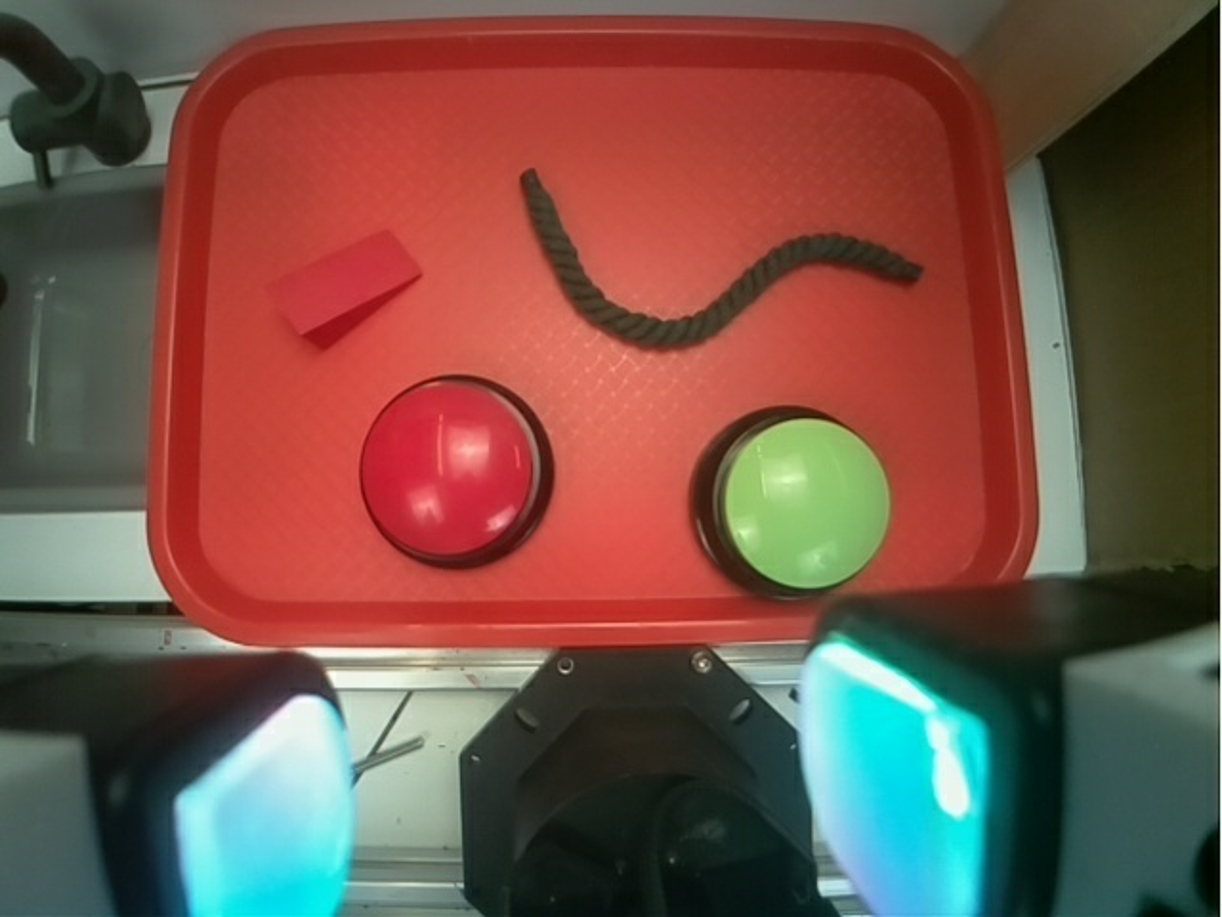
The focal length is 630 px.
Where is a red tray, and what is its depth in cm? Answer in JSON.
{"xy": [575, 115], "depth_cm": 31.1}
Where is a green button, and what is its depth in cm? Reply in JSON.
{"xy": [802, 501], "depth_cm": 26.5}
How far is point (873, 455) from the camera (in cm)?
27.3
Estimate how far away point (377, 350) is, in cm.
30.0
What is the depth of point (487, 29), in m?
0.300
